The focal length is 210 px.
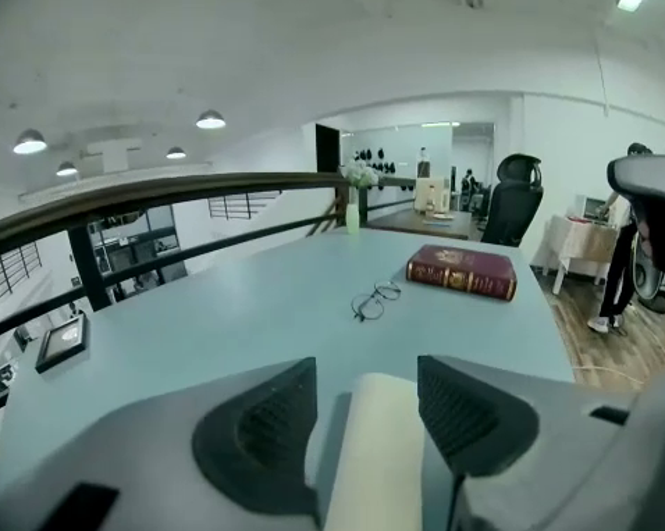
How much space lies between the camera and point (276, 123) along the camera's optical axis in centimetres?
328.4

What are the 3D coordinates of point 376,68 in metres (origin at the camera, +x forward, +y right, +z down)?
(2.067, 0.490, -2.599)

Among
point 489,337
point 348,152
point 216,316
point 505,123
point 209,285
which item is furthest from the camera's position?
point 348,152

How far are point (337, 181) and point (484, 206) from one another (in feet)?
15.336

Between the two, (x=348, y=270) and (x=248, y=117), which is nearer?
(x=348, y=270)

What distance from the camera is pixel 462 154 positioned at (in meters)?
3.737

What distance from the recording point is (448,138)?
10.908 feet

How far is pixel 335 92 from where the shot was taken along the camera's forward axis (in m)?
2.494

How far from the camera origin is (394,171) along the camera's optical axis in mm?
4165

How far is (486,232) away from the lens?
2.881ft

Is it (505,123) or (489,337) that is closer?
(489,337)

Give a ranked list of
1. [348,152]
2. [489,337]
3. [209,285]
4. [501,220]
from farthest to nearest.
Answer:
[348,152] → [501,220] → [209,285] → [489,337]

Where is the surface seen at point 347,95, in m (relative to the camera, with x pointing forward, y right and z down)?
(2.434, 0.137, -2.401)

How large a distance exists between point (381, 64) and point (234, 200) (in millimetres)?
4527

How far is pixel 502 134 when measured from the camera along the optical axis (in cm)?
269.6

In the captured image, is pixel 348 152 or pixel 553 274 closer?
pixel 553 274

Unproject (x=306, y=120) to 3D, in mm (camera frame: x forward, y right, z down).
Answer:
(2939, -469, -2312)

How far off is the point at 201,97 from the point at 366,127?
338.8 centimetres

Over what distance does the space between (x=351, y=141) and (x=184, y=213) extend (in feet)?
16.582

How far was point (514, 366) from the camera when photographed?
183 mm

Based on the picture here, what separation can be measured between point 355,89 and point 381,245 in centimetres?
288.0

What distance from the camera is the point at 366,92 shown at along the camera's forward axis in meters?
2.280

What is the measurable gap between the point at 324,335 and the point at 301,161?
387.0 cm
